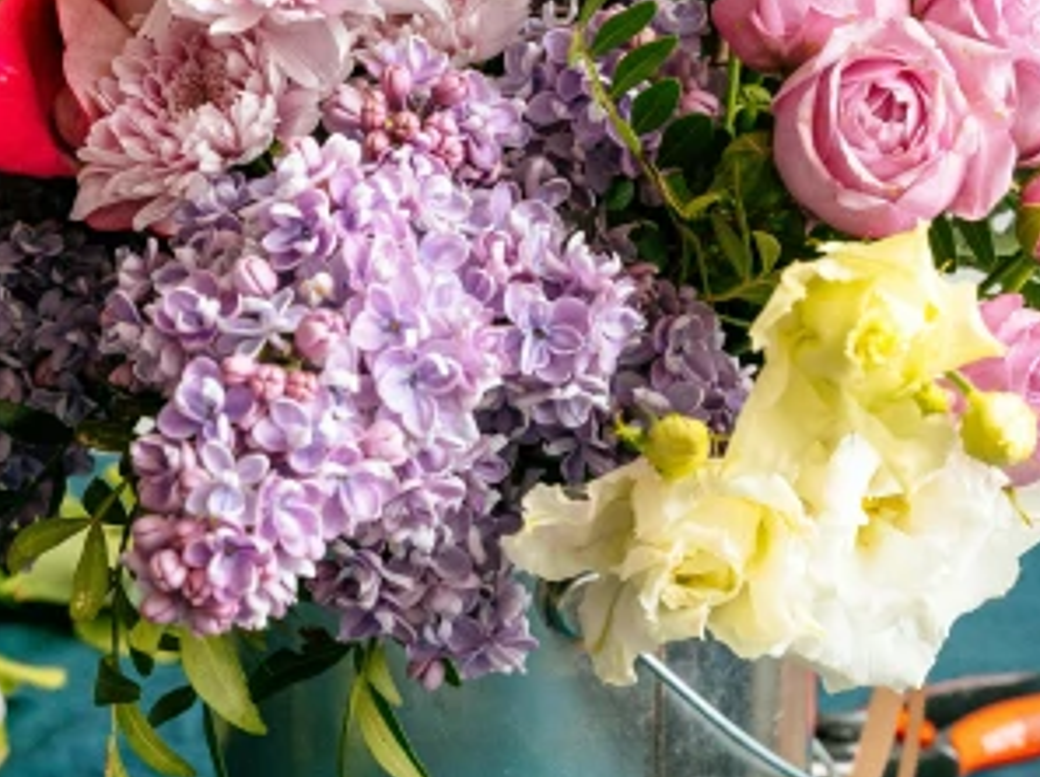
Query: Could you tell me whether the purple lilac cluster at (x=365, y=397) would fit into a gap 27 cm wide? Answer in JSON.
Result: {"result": true}
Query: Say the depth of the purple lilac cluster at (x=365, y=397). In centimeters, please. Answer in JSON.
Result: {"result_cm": 102.2}
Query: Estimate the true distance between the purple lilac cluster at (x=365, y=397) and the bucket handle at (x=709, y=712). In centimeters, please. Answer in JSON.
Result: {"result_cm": 16.9}
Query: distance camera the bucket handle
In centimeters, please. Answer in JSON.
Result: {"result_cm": 112.3}
